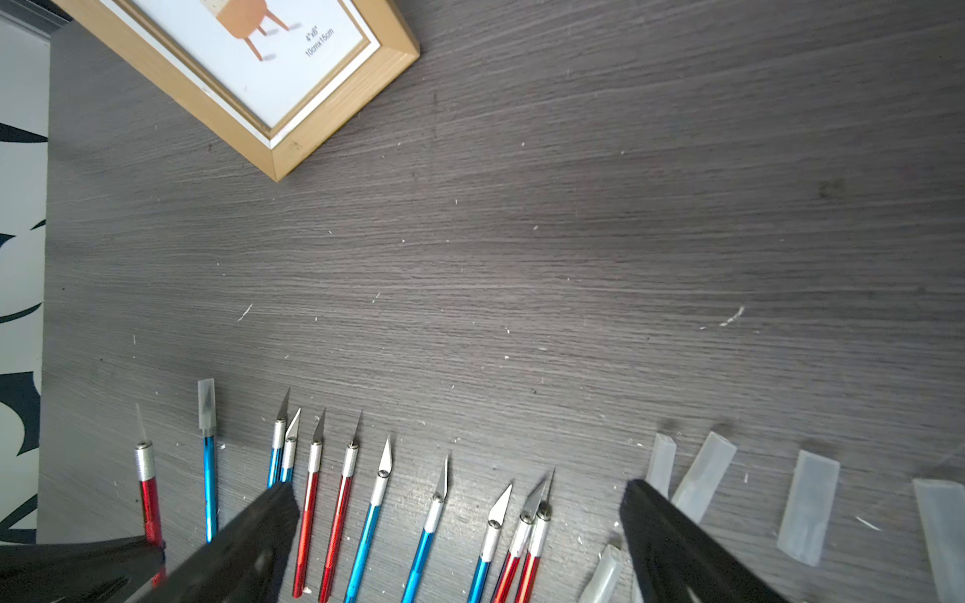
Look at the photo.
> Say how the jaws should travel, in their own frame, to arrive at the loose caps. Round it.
Should be 6 inches to the right, 2 inches down and 1 inch forward.
